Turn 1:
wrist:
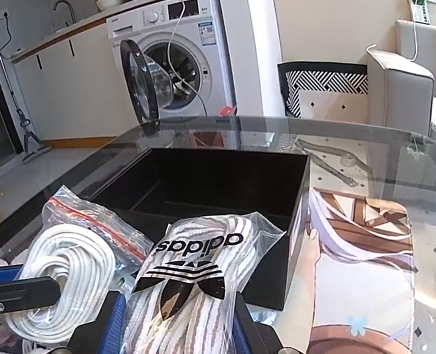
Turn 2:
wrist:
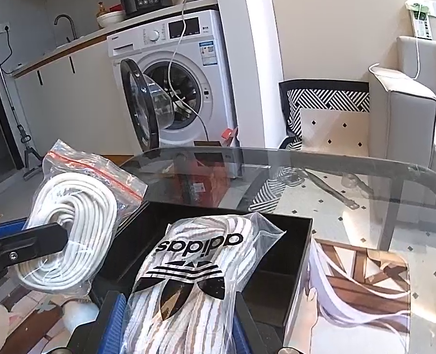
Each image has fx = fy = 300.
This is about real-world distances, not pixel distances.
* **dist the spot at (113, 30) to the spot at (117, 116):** 55.1 centimeters
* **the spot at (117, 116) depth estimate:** 173.1 centimeters
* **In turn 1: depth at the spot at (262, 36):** 130.5 centimeters
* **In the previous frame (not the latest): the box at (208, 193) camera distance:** 32.5 centimeters
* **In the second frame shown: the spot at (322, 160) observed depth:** 56.8 centimeters
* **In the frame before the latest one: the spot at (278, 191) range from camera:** 29.0 centimeters
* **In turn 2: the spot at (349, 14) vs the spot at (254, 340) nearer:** the spot at (254, 340)
